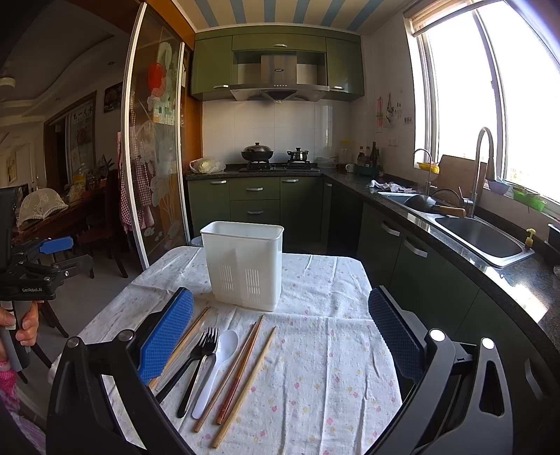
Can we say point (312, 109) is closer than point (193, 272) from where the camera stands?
No

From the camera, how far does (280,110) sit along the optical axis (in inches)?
86.26

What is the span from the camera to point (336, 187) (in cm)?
154.0

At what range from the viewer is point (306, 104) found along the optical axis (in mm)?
2171

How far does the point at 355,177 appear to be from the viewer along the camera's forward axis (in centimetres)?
168.0

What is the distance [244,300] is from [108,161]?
3.077m

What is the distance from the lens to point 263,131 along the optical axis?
89.32 inches

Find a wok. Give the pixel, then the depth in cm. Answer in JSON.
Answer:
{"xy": [257, 152], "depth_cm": 199.6}

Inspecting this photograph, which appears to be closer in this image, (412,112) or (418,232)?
(418,232)

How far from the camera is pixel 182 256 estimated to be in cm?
61.4

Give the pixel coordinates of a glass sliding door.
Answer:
(154,158)

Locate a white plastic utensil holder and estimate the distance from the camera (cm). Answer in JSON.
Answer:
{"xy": [244, 264], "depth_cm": 37.3}

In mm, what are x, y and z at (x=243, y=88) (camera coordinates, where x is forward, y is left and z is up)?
(1672, 320, 1330)

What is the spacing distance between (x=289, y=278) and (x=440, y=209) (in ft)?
2.430

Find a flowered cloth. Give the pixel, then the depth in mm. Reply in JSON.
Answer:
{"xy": [315, 368], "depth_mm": 280}

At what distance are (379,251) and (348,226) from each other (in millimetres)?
451

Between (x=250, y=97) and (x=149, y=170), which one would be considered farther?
(x=250, y=97)

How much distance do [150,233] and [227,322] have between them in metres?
1.230

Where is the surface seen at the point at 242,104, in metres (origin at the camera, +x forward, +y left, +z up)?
(2.136, 0.404, 1.447)

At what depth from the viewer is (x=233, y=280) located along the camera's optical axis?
0.395 m

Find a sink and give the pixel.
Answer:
(483, 236)

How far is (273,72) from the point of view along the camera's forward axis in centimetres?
174.9

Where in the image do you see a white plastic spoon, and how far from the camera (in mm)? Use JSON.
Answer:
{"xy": [217, 364], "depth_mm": 280}
